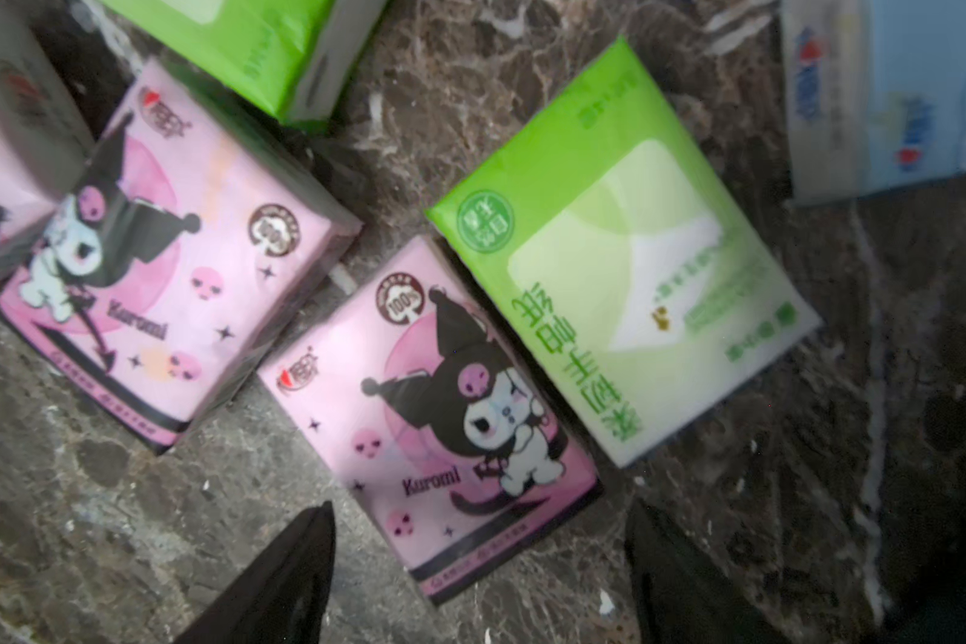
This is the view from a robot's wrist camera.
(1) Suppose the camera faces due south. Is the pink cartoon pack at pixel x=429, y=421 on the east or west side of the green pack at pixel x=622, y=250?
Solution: east
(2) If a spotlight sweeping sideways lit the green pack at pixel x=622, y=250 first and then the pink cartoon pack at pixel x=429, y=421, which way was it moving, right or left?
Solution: left
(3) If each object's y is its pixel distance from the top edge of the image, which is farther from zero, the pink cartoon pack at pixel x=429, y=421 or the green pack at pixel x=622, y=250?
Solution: the pink cartoon pack
